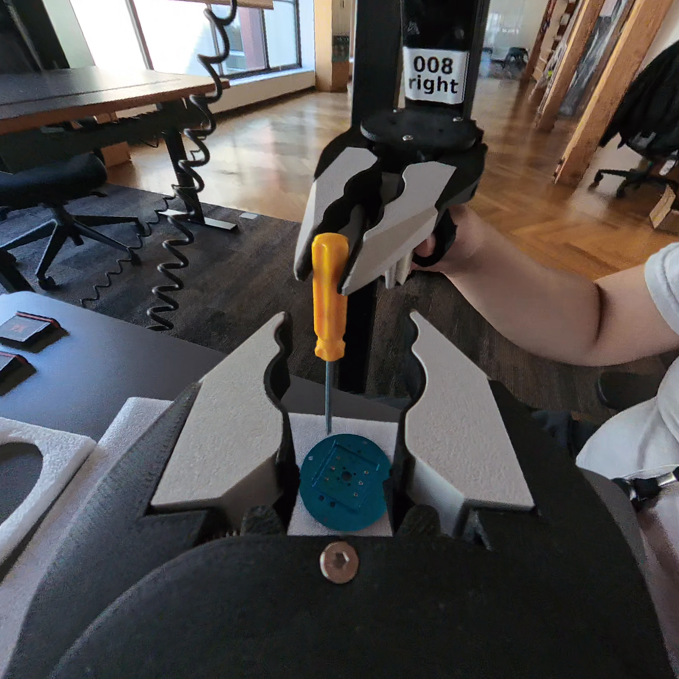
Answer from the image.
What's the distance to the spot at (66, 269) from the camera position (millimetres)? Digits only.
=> 1719
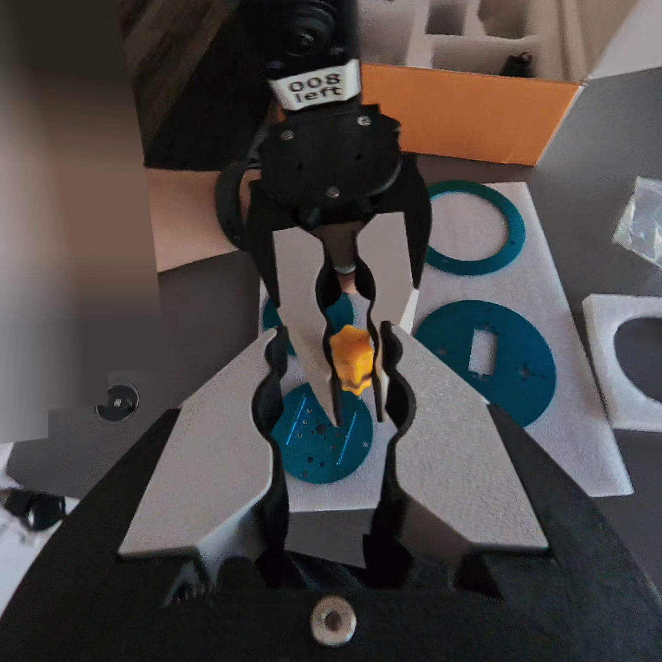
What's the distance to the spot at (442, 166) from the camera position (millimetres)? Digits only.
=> 425
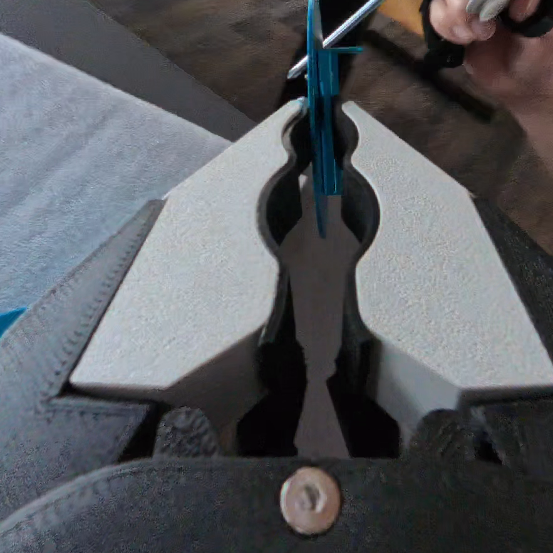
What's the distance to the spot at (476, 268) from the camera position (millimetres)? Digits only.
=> 80
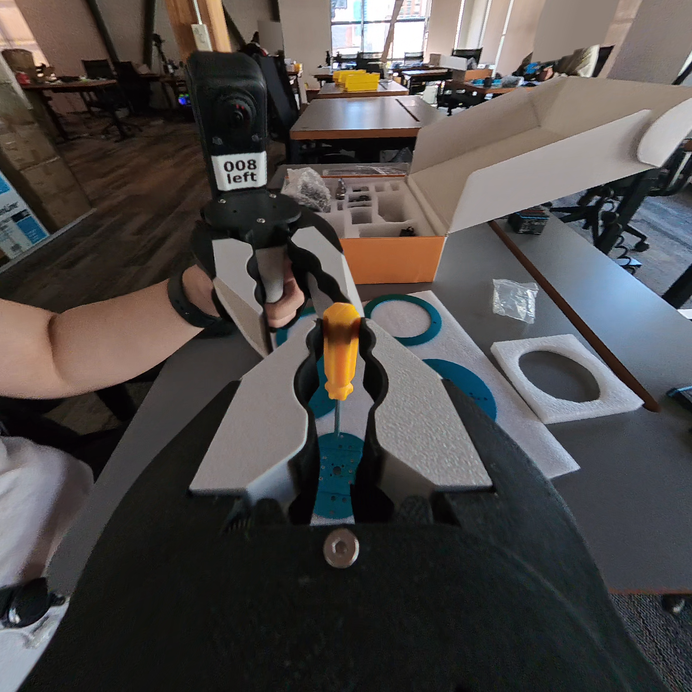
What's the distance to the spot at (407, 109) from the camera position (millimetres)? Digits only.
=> 1643
